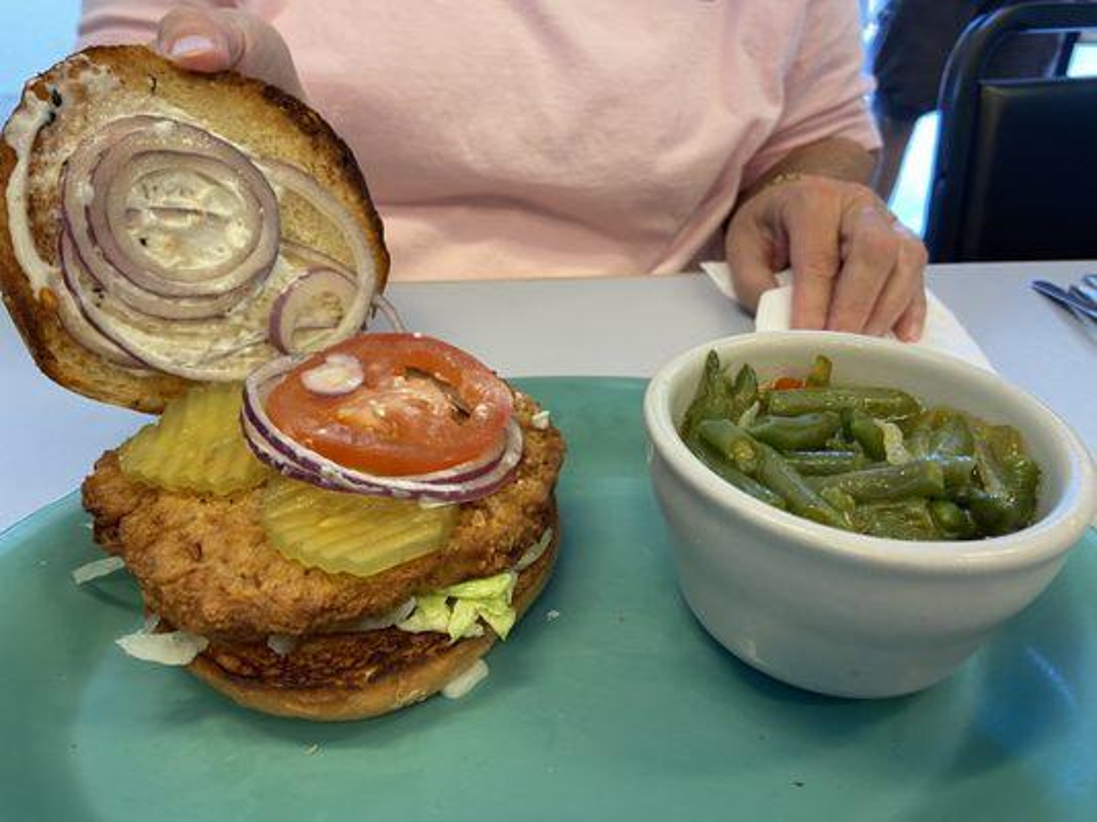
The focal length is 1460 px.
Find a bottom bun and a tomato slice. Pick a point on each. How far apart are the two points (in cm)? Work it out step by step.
Bottom bun: at (358, 666), depth ≈ 35.7 cm
Tomato slice: at (397, 407), depth ≈ 37.2 cm
Gap across the image ≈ 6.4 cm
Depth gap = 37.2 - 35.7 = 1.5 cm
Distance = sqrt(gap across the image^2 + depth gap^2) = sqrt(6.4^2 + 1.5^2) = 6.6 cm
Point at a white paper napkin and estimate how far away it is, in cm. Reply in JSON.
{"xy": [783, 315], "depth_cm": 51.6}
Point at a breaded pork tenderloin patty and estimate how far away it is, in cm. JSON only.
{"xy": [284, 592], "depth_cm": 34.6}
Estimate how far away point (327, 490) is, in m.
0.356
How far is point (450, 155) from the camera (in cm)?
55.0
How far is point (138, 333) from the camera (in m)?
0.394
